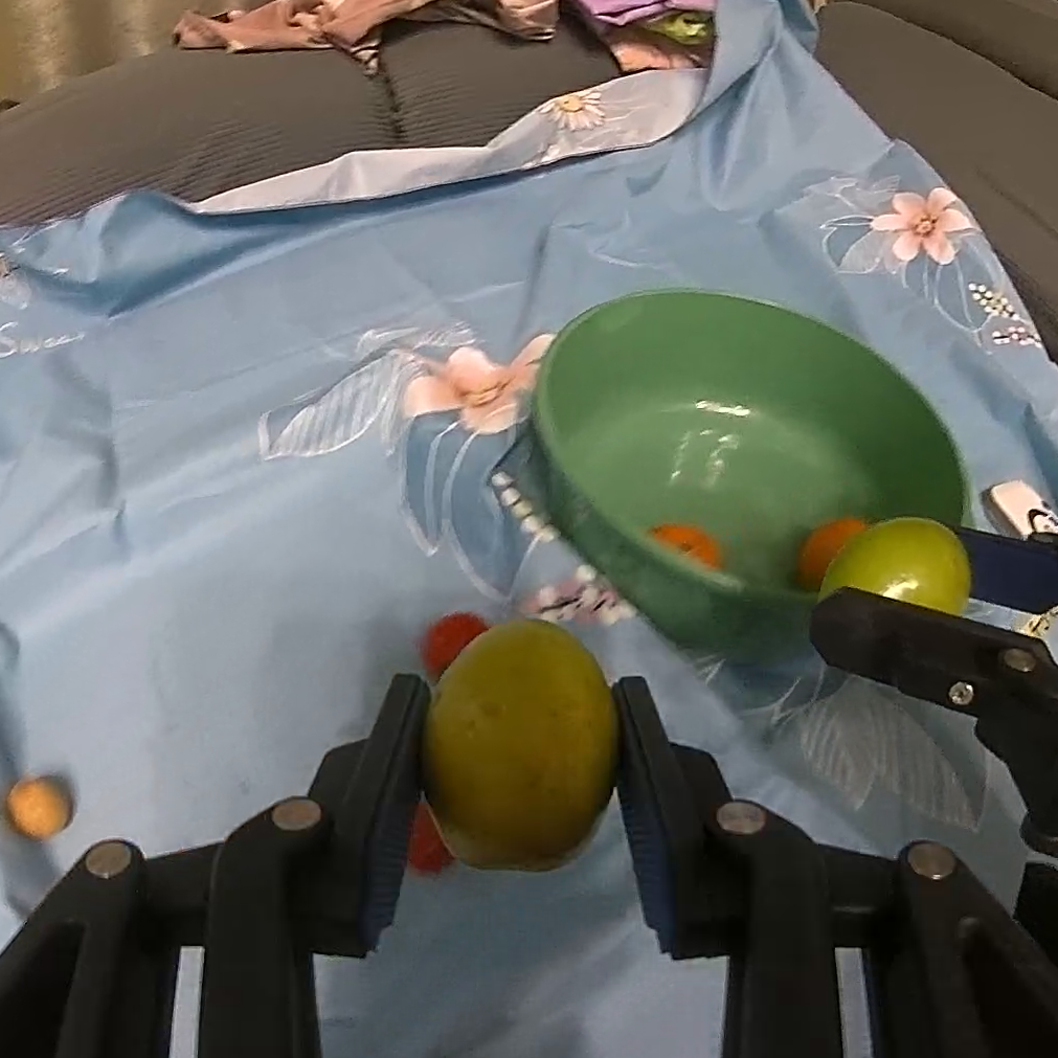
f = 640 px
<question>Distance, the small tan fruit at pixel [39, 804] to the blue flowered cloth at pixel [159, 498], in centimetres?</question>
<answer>16.0 cm</answer>
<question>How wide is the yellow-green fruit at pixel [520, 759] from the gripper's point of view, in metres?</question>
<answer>0.032 m</answer>
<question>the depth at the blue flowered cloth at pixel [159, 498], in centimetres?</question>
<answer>28.4 cm</answer>
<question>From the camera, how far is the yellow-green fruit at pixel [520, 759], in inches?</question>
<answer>3.7 in</answer>
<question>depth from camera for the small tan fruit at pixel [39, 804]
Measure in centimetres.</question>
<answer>18.7 cm</answer>
